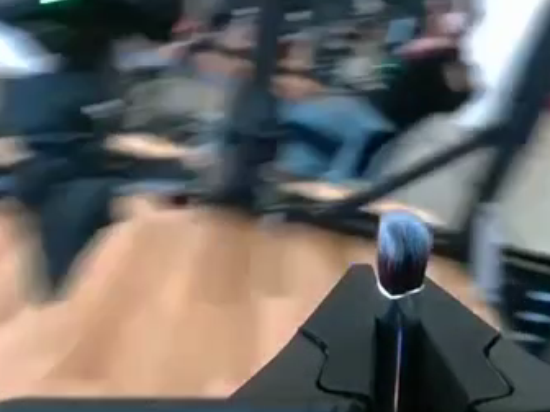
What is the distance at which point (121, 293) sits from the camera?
538mm

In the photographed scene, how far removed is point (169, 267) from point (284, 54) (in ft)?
0.960

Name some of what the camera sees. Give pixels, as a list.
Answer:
- thin brush [398,262]

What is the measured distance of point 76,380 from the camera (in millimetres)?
432

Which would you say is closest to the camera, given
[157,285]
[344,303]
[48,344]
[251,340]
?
[344,303]

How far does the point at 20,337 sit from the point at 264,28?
41.1 centimetres

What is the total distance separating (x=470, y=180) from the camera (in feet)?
2.603

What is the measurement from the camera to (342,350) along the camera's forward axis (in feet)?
0.227

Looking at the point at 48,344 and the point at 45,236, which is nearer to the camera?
the point at 45,236

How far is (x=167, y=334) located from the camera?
0.502m

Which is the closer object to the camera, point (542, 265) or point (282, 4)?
point (282, 4)

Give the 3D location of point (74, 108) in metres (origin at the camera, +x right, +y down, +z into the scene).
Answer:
(-0.126, -0.062, 0.351)

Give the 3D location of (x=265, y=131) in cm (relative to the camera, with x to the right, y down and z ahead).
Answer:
(-1.0, -10.0, 72.0)

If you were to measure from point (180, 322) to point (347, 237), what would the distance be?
32.7cm

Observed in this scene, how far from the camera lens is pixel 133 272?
57.2cm

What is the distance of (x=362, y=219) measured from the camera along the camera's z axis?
2.655ft

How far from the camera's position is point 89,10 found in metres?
0.355

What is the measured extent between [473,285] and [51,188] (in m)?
0.592
